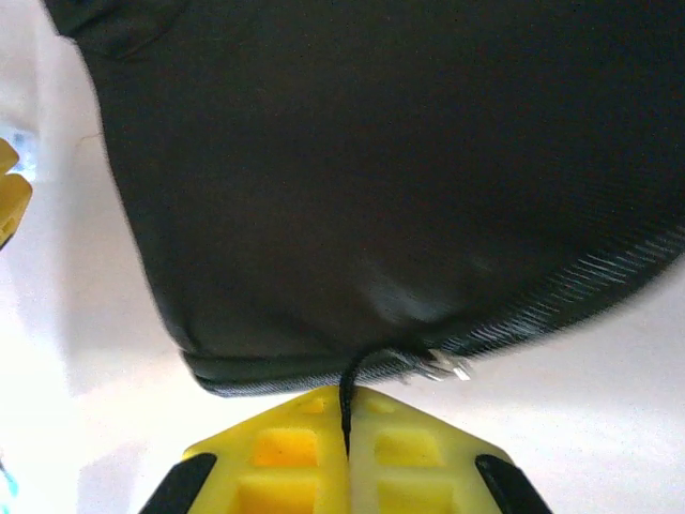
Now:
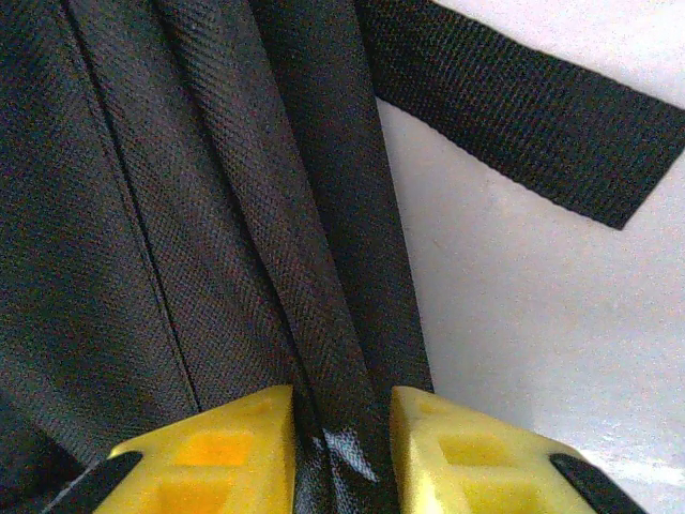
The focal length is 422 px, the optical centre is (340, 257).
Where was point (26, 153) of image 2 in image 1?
out of view
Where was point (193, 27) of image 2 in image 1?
out of view
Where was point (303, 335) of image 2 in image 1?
moved
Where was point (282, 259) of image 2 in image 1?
moved
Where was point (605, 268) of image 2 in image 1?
out of view
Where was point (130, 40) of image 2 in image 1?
out of view
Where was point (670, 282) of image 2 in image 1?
out of view
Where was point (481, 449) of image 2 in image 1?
on the gripper
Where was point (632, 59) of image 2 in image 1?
out of view
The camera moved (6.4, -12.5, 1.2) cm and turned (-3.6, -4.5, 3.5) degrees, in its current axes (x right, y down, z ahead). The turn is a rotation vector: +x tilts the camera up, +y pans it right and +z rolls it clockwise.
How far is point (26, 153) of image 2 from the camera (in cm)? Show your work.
In image 1: out of view, so can't triangulate
Depth ≈ 10.7 cm
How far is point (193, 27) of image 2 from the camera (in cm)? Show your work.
In image 1: out of view, so can't triangulate
Depth ≈ 7.0 cm
